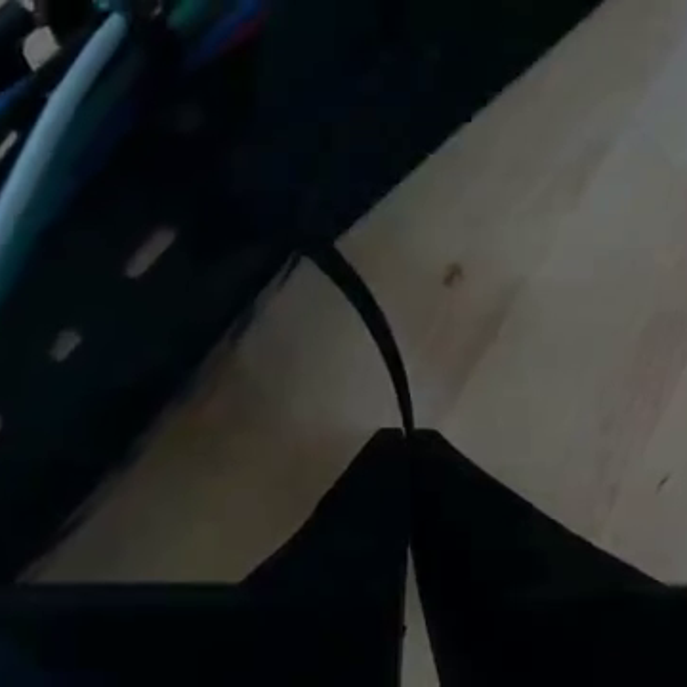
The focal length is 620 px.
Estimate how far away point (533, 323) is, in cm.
14.4
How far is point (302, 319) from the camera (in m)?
0.134
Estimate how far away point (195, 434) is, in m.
0.127
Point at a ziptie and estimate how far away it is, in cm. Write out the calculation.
Location: (384, 331)
Edges: (322, 244), (413, 405)
Apparent size = sqrt((413 - 322)**2 + (405 - 244)**2) = 185 px
True size ~ 4.0 cm
Depth = focal length * true size / apparent size = 620 * 4.0 / 185 = 13.4 cm
